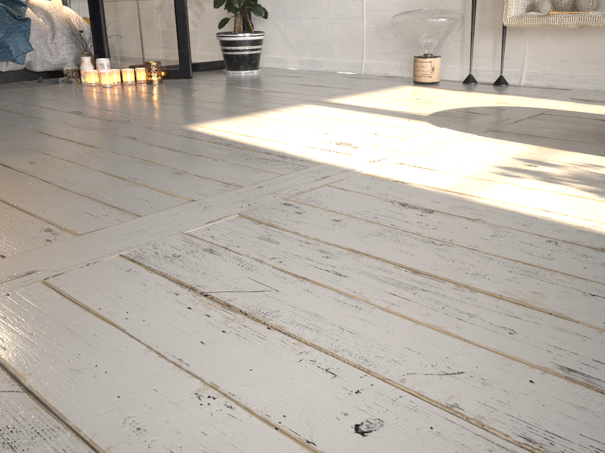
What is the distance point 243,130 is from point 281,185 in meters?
0.82

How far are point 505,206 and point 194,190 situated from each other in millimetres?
802

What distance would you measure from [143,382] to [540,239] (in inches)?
33.1

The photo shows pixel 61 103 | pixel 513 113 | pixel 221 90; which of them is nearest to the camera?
pixel 513 113

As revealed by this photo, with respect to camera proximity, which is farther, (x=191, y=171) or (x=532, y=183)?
(x=191, y=171)

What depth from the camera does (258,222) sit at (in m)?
1.41

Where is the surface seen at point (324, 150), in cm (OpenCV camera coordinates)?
(8, -26, 207)

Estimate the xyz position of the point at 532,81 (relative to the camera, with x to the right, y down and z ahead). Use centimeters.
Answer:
(133, -84, 347)

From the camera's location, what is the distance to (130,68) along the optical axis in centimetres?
399

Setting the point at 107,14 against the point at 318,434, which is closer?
the point at 318,434

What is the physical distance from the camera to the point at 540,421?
0.72 m

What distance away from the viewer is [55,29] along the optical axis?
167 inches

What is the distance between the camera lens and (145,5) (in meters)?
3.98

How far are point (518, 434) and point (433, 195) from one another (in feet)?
3.01

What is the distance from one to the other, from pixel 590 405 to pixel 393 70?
3598 millimetres

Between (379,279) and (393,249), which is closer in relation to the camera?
(379,279)

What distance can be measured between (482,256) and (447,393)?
46cm

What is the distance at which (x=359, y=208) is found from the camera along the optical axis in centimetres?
147

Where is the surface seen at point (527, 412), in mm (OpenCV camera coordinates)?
(269, 222, 740)

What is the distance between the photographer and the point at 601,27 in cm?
287

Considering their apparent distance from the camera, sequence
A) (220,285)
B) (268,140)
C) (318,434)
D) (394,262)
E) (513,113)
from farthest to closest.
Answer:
(513,113) → (268,140) → (394,262) → (220,285) → (318,434)

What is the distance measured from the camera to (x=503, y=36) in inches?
134

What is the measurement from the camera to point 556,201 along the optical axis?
4.87ft
